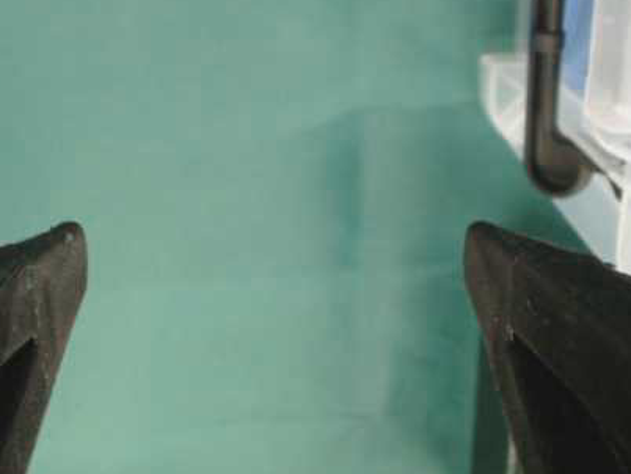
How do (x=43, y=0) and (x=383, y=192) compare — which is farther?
(x=383, y=192)

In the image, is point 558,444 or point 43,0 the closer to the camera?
point 558,444

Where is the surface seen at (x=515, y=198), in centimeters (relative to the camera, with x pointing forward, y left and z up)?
(42.1, -8.3, 1.6)

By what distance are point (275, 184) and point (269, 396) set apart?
0.331 ft

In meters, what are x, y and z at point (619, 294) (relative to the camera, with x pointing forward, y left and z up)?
(0.125, -0.037, -0.007)

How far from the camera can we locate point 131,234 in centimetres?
40.5

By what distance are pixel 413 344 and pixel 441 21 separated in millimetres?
142

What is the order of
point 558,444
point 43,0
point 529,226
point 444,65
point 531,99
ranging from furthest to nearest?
point 529,226, point 444,65, point 43,0, point 531,99, point 558,444

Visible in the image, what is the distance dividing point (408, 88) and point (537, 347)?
0.273m

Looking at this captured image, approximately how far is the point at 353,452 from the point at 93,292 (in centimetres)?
14.3

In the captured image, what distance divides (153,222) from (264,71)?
0.077m

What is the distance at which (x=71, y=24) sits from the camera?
1.207 feet

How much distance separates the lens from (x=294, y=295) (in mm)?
426

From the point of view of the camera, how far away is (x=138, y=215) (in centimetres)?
40.2

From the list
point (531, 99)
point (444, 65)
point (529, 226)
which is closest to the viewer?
point (531, 99)

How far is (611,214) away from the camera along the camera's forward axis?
28.8 centimetres

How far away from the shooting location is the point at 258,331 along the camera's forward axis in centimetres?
43.1

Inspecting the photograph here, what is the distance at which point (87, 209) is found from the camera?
0.398 meters

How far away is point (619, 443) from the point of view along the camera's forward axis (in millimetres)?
107

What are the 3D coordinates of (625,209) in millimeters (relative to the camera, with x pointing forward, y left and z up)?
(255, -78, 7)

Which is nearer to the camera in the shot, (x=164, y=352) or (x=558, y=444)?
(x=558, y=444)

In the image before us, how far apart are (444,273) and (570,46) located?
0.156 meters

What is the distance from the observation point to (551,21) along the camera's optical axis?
0.289 m
